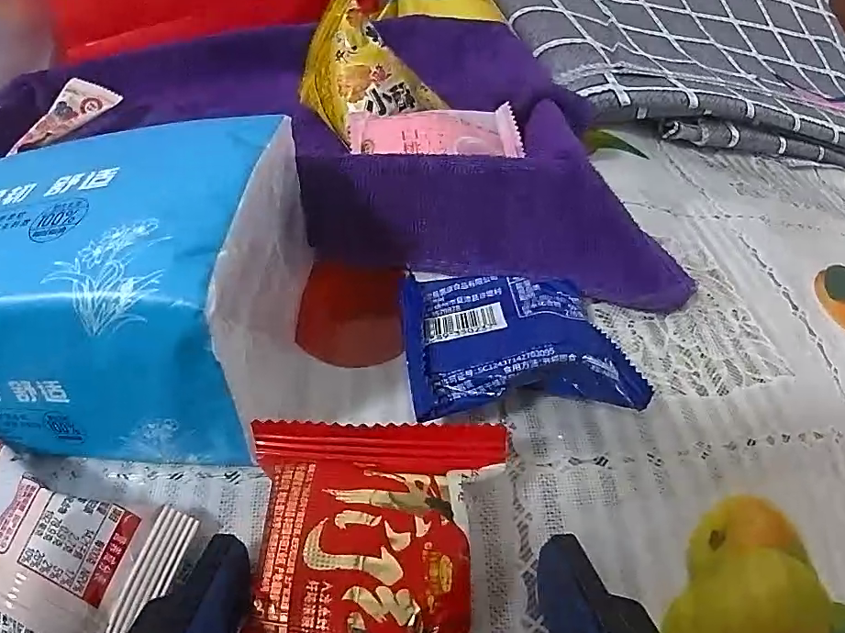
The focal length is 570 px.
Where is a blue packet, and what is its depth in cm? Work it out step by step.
Pixel: (476, 338)
Opposite edges: (406, 348), (607, 338)
Size in the image = √((607 - 406)² + (348 - 338)²) = 201 px
Physical size ≈ 5.5 cm
Distance from the camera = focal length × physical size / size in the image = 570 × 5.5 / 201 = 15.6 cm
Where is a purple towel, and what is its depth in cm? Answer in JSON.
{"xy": [543, 214], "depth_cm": 16.9}
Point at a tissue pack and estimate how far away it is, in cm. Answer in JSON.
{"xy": [99, 296], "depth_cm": 10.1}
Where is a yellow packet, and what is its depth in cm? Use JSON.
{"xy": [354, 72], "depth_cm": 21.8}
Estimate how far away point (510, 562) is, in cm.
12.4
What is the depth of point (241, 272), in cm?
12.0
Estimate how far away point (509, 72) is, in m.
0.250
